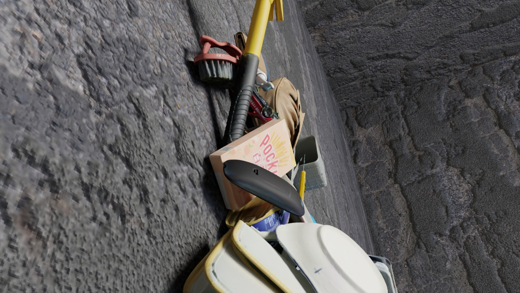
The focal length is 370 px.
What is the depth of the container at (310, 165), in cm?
93.6
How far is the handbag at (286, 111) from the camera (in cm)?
81.1
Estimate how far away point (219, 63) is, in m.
0.576
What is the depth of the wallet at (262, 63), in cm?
86.8
